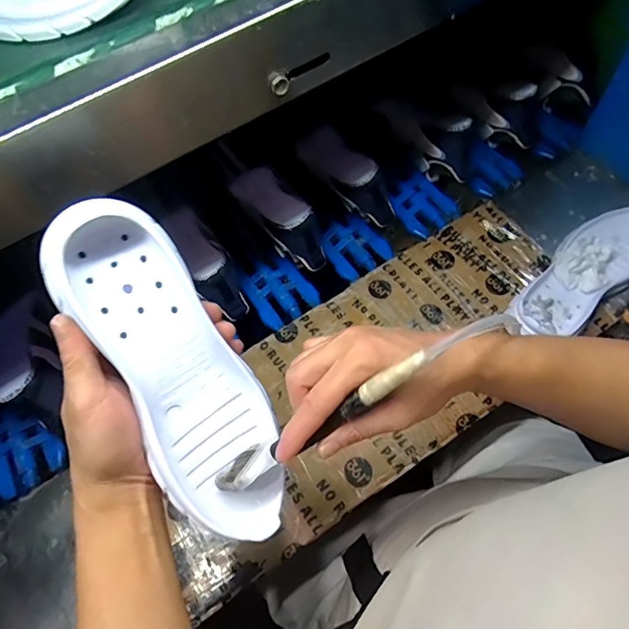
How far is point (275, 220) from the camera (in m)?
0.663
